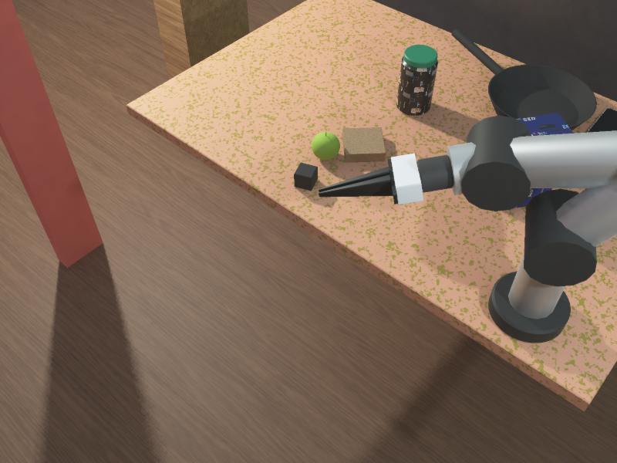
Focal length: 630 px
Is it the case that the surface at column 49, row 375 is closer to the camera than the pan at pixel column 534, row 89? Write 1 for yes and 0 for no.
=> 0
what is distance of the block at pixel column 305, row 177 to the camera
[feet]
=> 4.2ft
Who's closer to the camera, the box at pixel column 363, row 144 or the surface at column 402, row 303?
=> The box at pixel column 363, row 144
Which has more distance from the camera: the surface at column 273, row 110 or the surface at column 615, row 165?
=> The surface at column 273, row 110
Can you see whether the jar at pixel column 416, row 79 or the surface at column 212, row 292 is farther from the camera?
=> The surface at column 212, row 292
